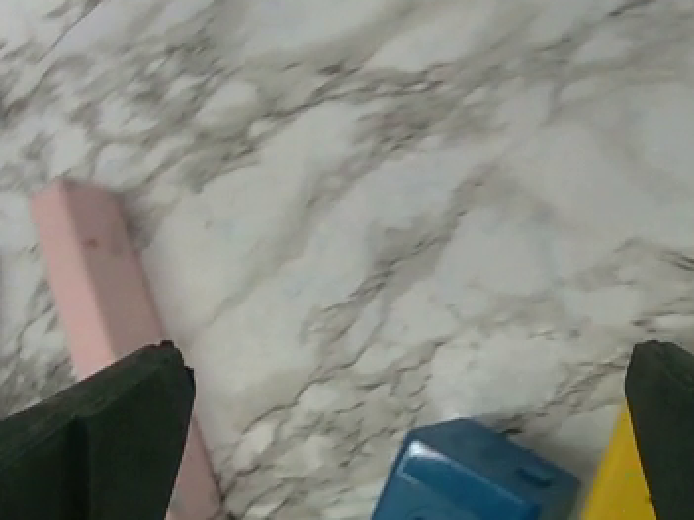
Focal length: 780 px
Question: Verify: pixel (261, 433) has smaller depth from the camera than pixel (493, 337). Write 1 for yes and 0 for no.
Answer: 0

Question: Give the depth of pixel (32, 295) relative to the camera. Reply in plain English.
Answer: I'd estimate 511 millimetres.

Question: Find the distance between pixel (400, 62) and the camera. Reply in plain English.
Answer: Roughly 381 millimetres.

Question: pixel (578, 80) further than 540 millimetres from cam
Write 1 for yes and 0 for no.
Answer: 0

Question: In three-dimensional space, how far apart are pixel (400, 62) and pixel (467, 275)? Reply in plain English.
Answer: Estimated: 112 millimetres.

Question: Going by depth from the camera, is pixel (139, 147) the nearer one relative to pixel (467, 275)? Write 1 for yes and 0 for no.
Answer: 0

Question: Please compute the straight-line distance between pixel (32, 295) and pixel (578, 80). Reply in plain English.
Answer: It's about 361 millimetres.

